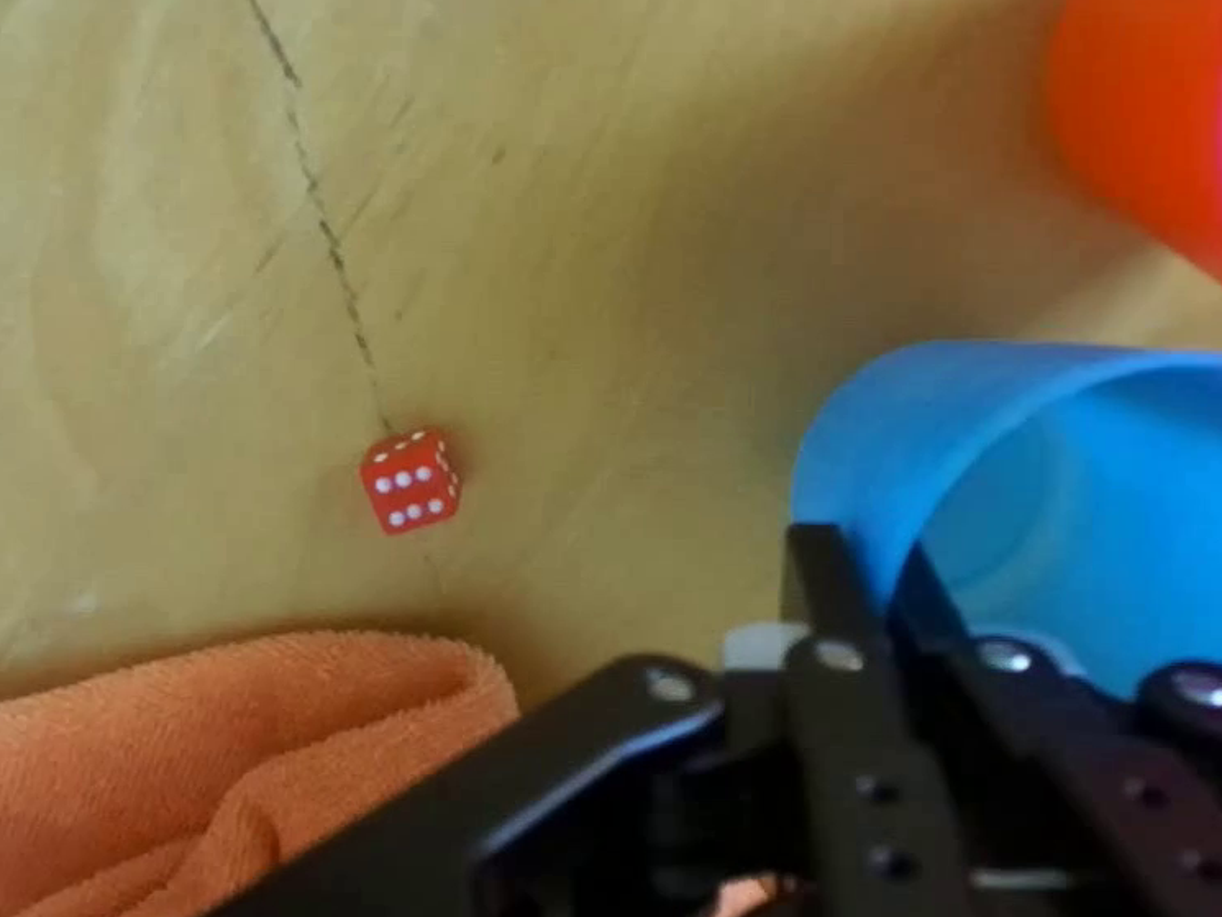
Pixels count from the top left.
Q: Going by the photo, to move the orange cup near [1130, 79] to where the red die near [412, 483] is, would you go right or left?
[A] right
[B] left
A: [B] left
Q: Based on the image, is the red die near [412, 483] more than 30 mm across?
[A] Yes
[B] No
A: [B] No
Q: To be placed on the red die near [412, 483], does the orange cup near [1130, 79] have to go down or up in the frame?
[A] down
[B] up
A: [A] down
